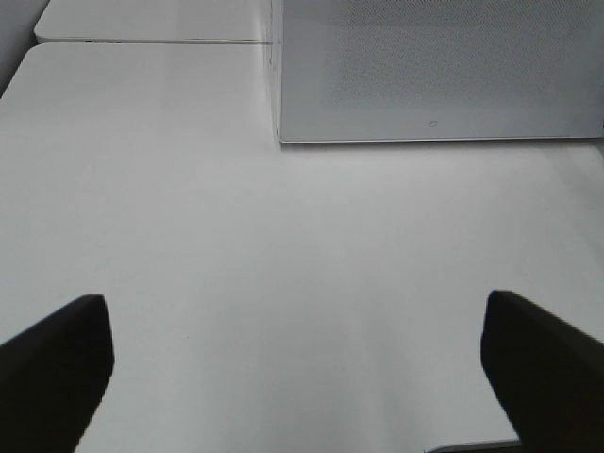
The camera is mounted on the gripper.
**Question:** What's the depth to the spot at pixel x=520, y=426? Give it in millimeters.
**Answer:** 106 mm

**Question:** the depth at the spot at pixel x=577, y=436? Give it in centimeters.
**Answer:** 8.6 cm

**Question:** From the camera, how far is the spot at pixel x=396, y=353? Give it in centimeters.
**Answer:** 36.7 cm

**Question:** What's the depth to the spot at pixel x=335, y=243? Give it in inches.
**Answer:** 17.1 in

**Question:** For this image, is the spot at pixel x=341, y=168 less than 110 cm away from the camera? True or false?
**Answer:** True

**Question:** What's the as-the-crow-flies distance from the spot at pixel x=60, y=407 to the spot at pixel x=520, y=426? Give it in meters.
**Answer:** 0.099 m

